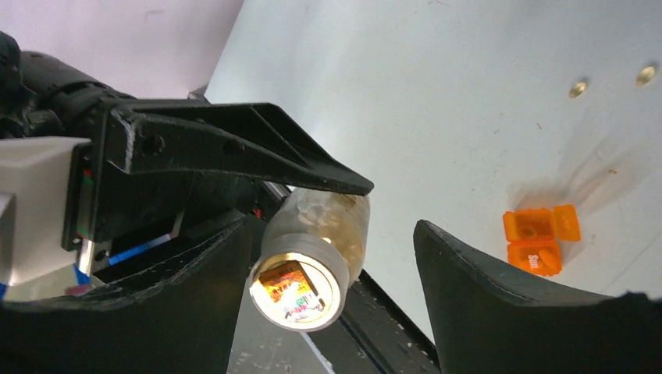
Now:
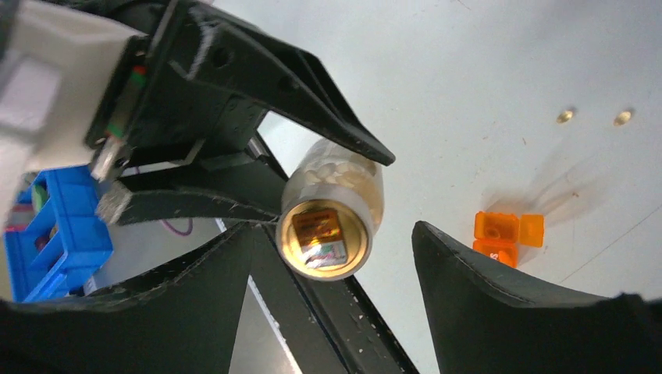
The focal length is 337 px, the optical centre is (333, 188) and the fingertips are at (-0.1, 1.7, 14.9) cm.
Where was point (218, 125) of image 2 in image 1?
[192, 195]
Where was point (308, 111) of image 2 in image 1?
[263, 165]
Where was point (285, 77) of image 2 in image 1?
[228, 142]
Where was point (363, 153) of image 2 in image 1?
[334, 190]
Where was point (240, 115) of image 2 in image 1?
[213, 179]
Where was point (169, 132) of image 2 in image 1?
[138, 217]
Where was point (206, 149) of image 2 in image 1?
[190, 218]
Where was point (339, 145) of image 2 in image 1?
[306, 188]
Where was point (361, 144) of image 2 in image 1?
[329, 182]
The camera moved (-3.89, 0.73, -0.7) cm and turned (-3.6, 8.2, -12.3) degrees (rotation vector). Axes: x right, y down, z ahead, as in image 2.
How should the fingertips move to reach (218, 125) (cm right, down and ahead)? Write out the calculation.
Same point in image 1: (192, 195)
Lens distortion: small
Without the rotation = (192, 195) rotated by (3.6, -8.2, 12.3) degrees = (135, 136)
Parallax in x = 135 - 218 = -83 px
Pixels from centre = 135 - 333 = -198 px
Depth = (focal length · move right - pixels from centre · move ahead) / parallax = (337 · (-3.89) - (-198) · (-0.7)) / (-83) = (-1310.93 - 138.6) / (-83) = -1449.53 / (-83) = 17.5 cm
Right of the camera = (x - centre x) · depth / focal length = (218 - 333) · 17.5 / 337 = -6.0 cm
Down from the camera = (y - centre y) · depth / focal length = (125 - 188) · 17.5 / 337 = -3.3 cm
From the fingertips = (right, down, depth) - fingertips = (-6.0, -3.3, 17.5) - (-0.1, 1.7, 14.9) = (-5.9, -5.0, 2.6) cm
Between the fingers? no
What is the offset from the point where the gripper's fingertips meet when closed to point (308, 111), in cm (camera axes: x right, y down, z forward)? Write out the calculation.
Same point in image 1: (263, 165)
Lens distortion: small
Without the rotation = (263, 165) rotated by (3.6, -8.2, 12.3) degrees = (220, 122)
Parallax in x = 220 - 308 = -88 px
Pixels from centre = 220 - 333 = -113 px
Depth = (focal length · move right - pixels from centre · move ahead) / parallax = (337 · (-3.89) - (-113) · (-0.7)) / (-88) = (-1310.93 - 79.1) / (-88) = -1390.03 / (-88) = 15.8 cm
Right of the camera = (x - centre x) · depth / focal length = (308 - 333) · 15.8 / 337 = -1.2 cm
Down from the camera = (y - centre y) · depth / focal length = (111 - 188) · 15.8 / 337 = -3.6 cm
From the fingertips = (right, down, depth) - fingertips = (-1.2, -3.6, 15.8) - (-0.1, 1.7, 14.9) = (-1.1, -5.3, 0.9) cm
Between the fingers? no
